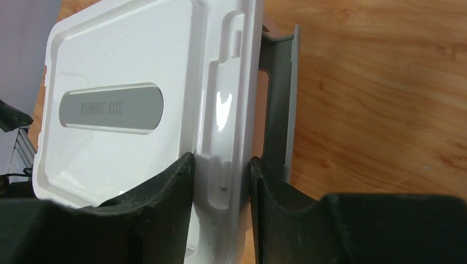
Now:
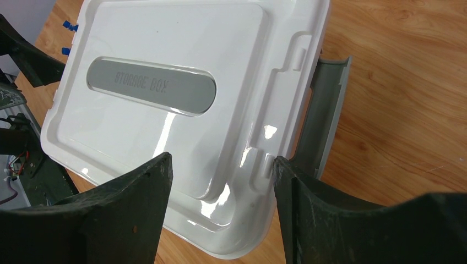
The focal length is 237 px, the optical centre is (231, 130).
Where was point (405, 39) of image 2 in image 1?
[350, 41]
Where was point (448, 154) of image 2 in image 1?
[412, 163]
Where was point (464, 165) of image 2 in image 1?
[430, 173]
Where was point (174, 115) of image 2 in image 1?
moved
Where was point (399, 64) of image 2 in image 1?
[348, 69]
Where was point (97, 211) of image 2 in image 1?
on the gripper
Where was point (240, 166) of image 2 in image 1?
hidden
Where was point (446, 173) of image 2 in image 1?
[413, 185]
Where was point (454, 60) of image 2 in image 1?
[403, 56]
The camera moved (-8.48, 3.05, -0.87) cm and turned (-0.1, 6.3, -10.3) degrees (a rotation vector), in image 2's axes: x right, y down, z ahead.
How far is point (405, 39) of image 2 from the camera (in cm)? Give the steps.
Same point in image 1: (350, 41)
Lens distortion: small
Corrected for the turn = (350, 41) rotated by (0.1, -6.3, 10.3) degrees = (332, 64)
Shift in x = 332 - 405 = -73 px
Pixels from centre = 332 - 231 = 101 px
Depth = (focal length * move right - pixels from centre * move ahead) / shift = (237 * (-8.48) - 101 * (-0.87)) / (-73) = (-2009.76 - (-87.87)) / (-73) = -1921.89 / (-73) = 26.3 cm
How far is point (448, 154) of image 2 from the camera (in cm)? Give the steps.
Same point in image 1: (412, 163)
Lens distortion: small
Corrected for the turn = (412, 163) rotated by (0.1, -6.3, 10.3) degrees = (366, 188)
Shift in x = 366 - 448 = -82 px
Pixels from centre = 366 - 231 = 135 px
Depth = (focal length * move right - pixels from centre * move ahead) / shift = (237 * (-8.48) - 135 * (-0.87)) / (-82) = (-2009.76 - (-117.45)) / (-82) = -1892.31 / (-82) = 23.1 cm
